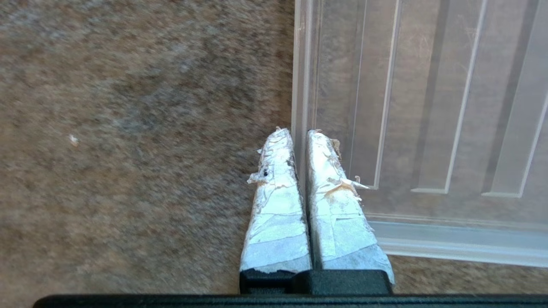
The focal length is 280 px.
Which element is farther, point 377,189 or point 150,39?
point 377,189

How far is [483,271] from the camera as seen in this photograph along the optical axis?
14.6 cm

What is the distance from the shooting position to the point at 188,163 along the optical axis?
0.140m

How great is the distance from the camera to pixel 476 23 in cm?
12.0

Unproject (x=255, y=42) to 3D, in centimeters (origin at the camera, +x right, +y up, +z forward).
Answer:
(-1.0, 5.1, 12.5)

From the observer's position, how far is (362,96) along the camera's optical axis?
0.136 m

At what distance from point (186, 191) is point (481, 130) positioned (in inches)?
5.92

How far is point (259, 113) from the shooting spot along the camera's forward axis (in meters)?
0.132

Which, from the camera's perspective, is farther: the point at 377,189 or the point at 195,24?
the point at 377,189

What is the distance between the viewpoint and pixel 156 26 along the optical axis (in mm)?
125

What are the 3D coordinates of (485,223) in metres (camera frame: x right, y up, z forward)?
(0.113, -0.037, 0.150)

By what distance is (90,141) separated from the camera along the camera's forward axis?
0.458ft

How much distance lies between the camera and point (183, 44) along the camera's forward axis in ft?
0.415

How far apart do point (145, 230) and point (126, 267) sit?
2.8 centimetres

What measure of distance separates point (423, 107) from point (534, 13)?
56 mm

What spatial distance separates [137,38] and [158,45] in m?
0.010

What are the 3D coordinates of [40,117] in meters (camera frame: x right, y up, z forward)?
(-0.120, 0.019, 0.138)

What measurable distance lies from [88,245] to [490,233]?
0.223 meters

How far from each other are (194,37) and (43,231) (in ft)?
0.451

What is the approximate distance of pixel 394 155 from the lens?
0.473 feet

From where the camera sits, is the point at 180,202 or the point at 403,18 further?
the point at 180,202
